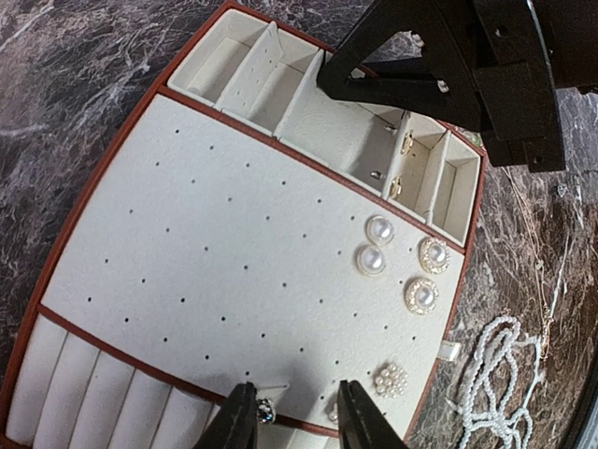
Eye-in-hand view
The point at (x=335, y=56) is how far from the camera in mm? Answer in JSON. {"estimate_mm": 123}
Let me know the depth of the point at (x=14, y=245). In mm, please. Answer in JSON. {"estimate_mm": 101}
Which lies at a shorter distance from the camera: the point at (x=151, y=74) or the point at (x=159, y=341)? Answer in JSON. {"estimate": "point at (x=159, y=341)"}
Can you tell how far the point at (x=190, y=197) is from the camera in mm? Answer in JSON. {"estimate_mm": 105}
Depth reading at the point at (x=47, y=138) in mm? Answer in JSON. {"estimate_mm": 113}
